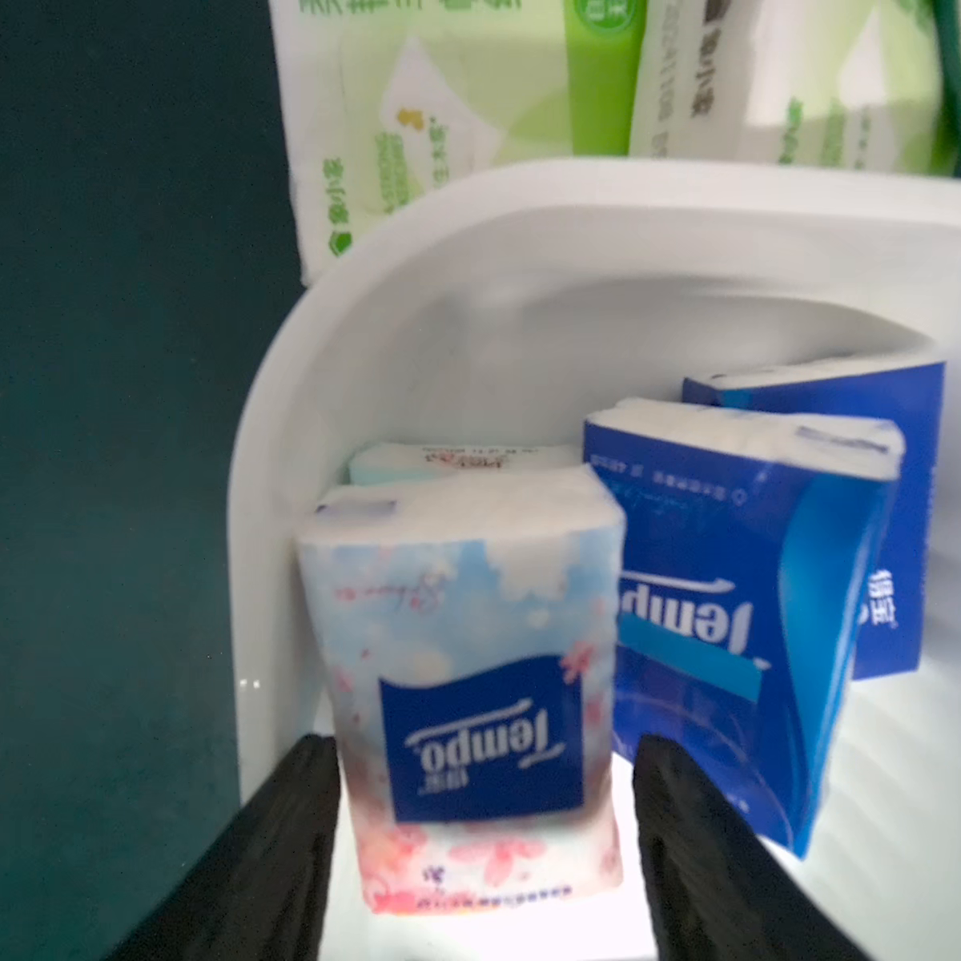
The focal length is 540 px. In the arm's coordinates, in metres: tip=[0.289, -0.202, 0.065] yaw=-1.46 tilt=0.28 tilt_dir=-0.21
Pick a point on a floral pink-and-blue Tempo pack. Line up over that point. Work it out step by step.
Floral pink-and-blue Tempo pack: pixel (459, 649)
Spot straight below the gripper: (491, 772)
Error right in the image ≈ -0.005 m
Error up in the image ≈ 0.026 m
Image right, in the arm's axes = (cos(yaw), sin(yaw)) = (cos(-1.46), sin(-1.46)) = (0.111, -0.994)
Image up, in the arm's axes = (-sin(yaw), cos(yaw)) = (0.994, 0.111)
Move = error right * image right + error up * image up = -0.005 * (0.111, -0.994) + 0.026 * (0.994, 0.111) = (0.025, 0.008) m
Goal = tip + move = (0.289, -0.202) + (0.025, 0.008) = (0.314, -0.194) m
Length of the move = sqrt(0.025^2 + 0.008^2) = 0.026 m
Already lined up (within 0.02 m)? 0.026 >= 0.02, so no
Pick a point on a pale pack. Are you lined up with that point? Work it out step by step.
Pale pack: pixel (459, 457)
Spot straight below the gripper: (491, 772)
Error right in the image ≈ -0.005 m
Error up in the image ≈ 0.049 m
Image right, in the arm's axes = (cos(yaw), sin(yaw)) = (cos(-1.46), sin(-1.46)) = (0.111, -0.994)
Image up, in the arm's axes = (-sin(yaw), cos(yaw)) = (0.994, 0.111)
Move = error right * image right + error up * image up = -0.005 * (0.111, -0.994) + 0.049 * (0.994, 0.111) = (0.048, 0.010) m
Goal = tip + move = (0.289, -0.202) + (0.048, 0.010) = (0.337, -0.192) m
Length of the move = sqrt(0.048^2 + 0.010^2) = 0.049 m
Lined up (within 0.02 m)? 0.049 >= 0.02, so no
